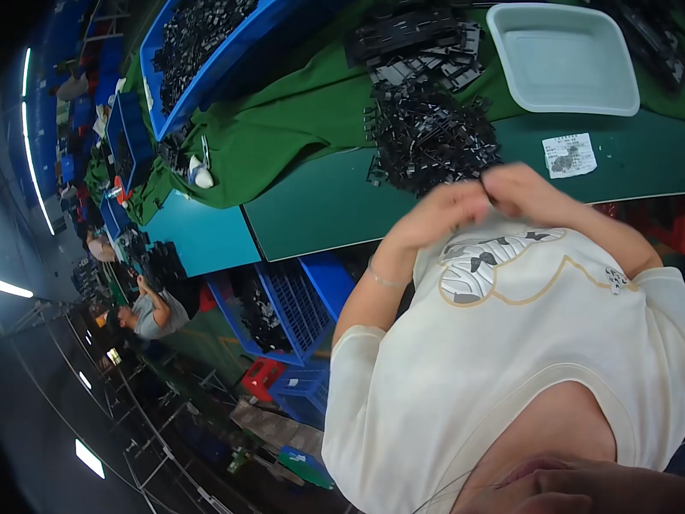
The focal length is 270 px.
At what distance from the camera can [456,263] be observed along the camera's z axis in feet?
0.691

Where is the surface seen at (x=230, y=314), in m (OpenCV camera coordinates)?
(-0.849, 0.425, 1.828)

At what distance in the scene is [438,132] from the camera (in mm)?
340

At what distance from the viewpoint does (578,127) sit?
26.0 centimetres

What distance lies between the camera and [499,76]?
0.284m

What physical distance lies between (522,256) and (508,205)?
66mm

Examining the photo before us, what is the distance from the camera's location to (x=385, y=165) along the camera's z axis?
45.6 centimetres

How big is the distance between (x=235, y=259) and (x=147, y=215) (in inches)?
25.56

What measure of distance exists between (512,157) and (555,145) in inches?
3.46

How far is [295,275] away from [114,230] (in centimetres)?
140.4

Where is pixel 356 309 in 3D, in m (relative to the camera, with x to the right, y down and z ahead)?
(0.018, 0.069, 0.347)

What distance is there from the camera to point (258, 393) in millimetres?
2320

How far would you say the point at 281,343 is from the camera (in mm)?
1703

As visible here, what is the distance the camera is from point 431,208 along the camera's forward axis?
10.01 inches

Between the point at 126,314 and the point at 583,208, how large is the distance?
2168mm

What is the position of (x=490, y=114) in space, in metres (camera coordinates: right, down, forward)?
(0.241, -0.241, 0.341)

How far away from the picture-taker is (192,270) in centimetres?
110.2

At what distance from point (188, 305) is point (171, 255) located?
851 mm
